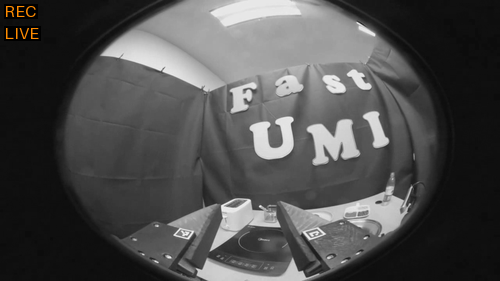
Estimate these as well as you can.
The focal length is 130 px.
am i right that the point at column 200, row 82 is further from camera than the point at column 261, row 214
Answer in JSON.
{"result": true}
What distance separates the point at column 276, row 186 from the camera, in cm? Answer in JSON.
{"result_cm": 83.9}
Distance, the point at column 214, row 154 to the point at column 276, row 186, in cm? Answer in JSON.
{"result_cm": 62.3}
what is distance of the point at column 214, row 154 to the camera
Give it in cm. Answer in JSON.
{"result_cm": 109.5}
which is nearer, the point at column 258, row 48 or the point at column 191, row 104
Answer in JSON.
{"result": "point at column 191, row 104"}
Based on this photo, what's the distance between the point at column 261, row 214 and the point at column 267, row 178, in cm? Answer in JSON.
{"result_cm": 30.8}
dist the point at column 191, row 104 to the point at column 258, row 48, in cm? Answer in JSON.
{"result_cm": 178.4}
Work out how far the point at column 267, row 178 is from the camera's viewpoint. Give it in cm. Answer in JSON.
{"result_cm": 87.7}
